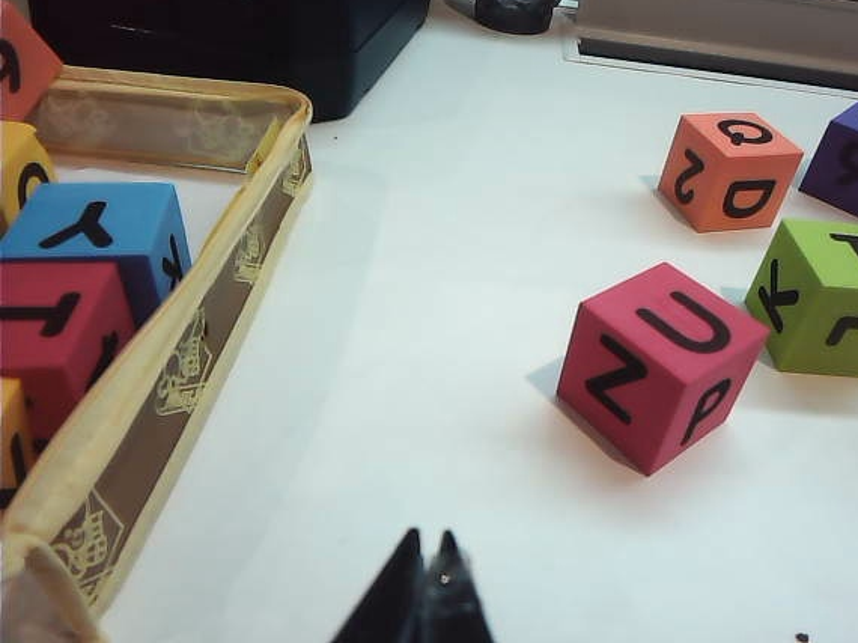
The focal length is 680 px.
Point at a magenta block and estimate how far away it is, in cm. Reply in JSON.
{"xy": [660, 356], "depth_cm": 23.3}
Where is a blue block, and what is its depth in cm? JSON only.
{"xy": [128, 225], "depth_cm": 25.3}
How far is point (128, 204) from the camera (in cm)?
26.2
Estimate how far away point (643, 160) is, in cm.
46.0
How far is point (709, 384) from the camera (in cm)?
23.9
